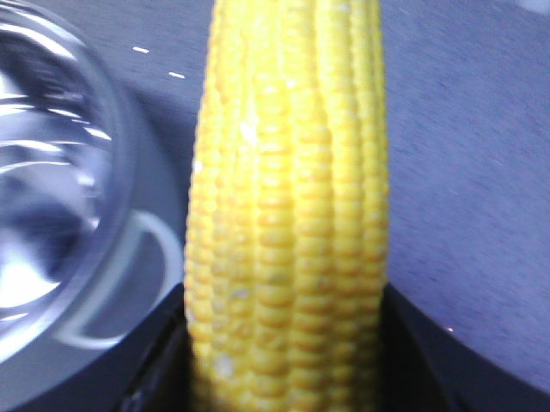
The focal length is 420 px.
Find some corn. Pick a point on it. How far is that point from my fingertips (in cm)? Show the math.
Where the fingertips would meet: at (283, 311), depth ≈ 11.7 cm
Corn: at (287, 244), depth ≈ 8.7 cm
Ahead = object depth - fingertip depth = 8.7 - 11.7 = -3.0 cm
Right of the fingertips ≈ 0.0 cm
Down from the fingertips ≈ -2.2 cm
Straight-line distance = √(ahead² + right² + down²) = √((-3.0)² + 0.0² + (-2.2)²) = 3.7 cm
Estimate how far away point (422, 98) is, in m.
0.405
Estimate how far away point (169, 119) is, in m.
0.392
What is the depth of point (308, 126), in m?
0.090
